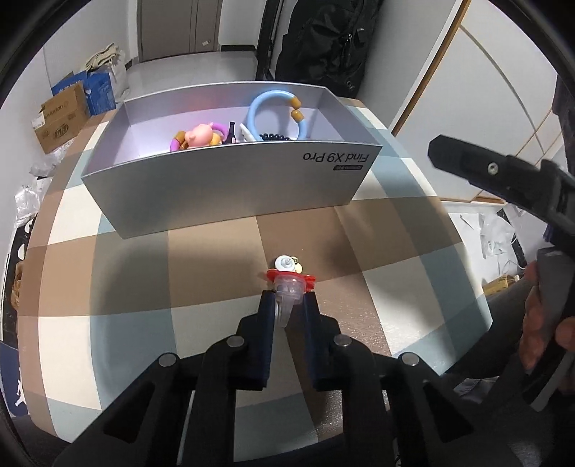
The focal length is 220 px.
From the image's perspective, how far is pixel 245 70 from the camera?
1.28m

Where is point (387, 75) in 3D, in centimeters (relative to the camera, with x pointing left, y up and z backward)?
(-21.5, 36.1, -33.2)

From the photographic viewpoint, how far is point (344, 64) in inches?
13.49

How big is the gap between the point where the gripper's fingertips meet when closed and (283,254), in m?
0.03

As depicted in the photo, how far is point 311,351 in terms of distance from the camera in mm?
76

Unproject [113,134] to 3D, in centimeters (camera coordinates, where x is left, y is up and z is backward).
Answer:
(12.4, 7.9, -10.7)

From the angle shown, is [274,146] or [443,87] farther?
[443,87]

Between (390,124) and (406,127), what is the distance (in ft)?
0.16

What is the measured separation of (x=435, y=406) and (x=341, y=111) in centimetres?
19.6

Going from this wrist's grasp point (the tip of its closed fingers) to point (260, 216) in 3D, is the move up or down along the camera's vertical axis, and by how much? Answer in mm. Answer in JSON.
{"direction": "up", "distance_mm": 55}

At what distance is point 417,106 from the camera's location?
332 millimetres

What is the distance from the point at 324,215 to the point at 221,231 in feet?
0.25

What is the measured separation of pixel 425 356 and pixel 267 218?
155 millimetres

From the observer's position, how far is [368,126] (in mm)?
261

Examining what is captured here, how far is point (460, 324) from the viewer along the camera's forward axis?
140 millimetres

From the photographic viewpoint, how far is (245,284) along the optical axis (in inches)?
5.14

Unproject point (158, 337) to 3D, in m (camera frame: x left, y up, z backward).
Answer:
(0.073, -0.053, -0.104)

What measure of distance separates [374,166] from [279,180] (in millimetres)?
138

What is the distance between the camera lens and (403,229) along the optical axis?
0.18 metres

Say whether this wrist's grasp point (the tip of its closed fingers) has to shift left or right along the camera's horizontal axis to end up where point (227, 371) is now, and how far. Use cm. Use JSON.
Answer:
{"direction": "left", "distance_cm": 1.9}

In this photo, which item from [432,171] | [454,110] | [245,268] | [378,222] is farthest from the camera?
[432,171]

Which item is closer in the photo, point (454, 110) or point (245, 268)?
point (245, 268)

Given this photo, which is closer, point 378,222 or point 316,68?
point 378,222

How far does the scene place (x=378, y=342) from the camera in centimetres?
12.6

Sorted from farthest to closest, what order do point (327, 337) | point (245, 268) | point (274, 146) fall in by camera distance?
point (245, 268)
point (274, 146)
point (327, 337)

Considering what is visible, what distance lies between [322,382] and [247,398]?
0.198 feet

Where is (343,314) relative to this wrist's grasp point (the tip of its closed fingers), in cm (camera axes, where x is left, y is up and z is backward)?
(-3.6, -0.9, -0.1)
